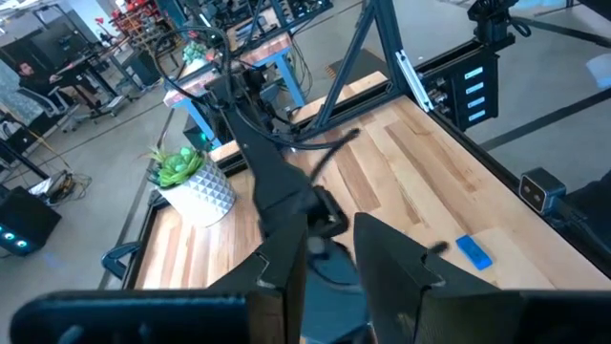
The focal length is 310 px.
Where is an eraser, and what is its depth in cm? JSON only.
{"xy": [473, 253], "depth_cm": 42.2}
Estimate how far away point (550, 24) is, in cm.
232.7
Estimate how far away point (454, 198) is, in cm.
49.9
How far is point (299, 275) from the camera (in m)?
0.078
